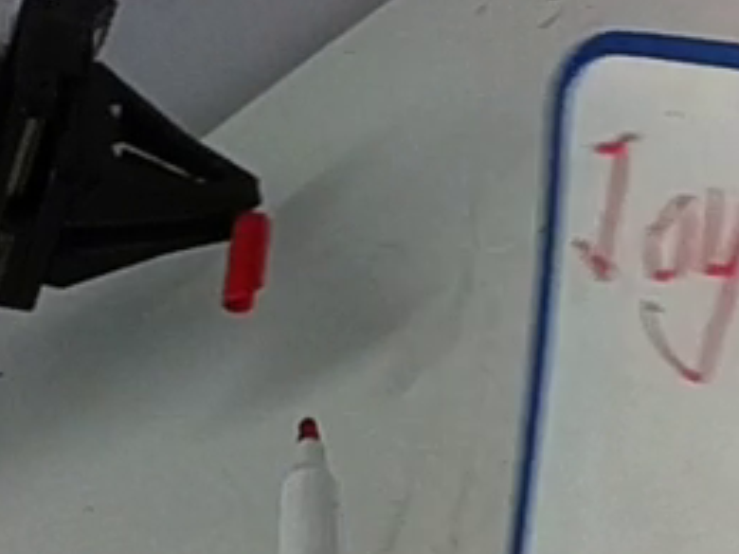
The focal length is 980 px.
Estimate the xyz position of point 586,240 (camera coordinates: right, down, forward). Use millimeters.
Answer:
(54, -9, 241)

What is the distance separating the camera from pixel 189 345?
52.1cm

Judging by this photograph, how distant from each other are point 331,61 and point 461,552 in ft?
1.38

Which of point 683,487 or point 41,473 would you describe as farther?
point 41,473

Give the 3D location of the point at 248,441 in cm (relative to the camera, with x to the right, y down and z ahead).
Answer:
(-5.6, 7.7, 45.2)

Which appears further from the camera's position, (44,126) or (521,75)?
(521,75)

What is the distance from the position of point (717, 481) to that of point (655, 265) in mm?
55

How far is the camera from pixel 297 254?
0.54 metres

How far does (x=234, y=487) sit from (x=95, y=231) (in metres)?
0.16

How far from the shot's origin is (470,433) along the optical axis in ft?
1.34

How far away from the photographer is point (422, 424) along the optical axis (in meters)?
0.42

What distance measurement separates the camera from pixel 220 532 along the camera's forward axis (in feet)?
1.38

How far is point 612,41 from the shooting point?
0.23 m

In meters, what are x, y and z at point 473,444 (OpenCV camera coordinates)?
(0.044, 0.070, 0.405)

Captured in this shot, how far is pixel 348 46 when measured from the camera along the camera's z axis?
0.69 metres

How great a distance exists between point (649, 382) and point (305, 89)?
18.84 inches

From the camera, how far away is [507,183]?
519 mm

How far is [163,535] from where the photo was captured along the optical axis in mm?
430

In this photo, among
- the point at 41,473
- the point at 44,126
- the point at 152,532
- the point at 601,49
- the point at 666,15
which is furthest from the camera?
the point at 666,15

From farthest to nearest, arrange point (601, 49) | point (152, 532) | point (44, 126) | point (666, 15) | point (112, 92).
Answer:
point (666, 15) > point (152, 532) > point (112, 92) > point (44, 126) > point (601, 49)

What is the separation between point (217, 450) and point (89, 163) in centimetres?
19.5

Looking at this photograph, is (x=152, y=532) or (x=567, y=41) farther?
(x=567, y=41)

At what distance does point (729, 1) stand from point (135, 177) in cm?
41.4
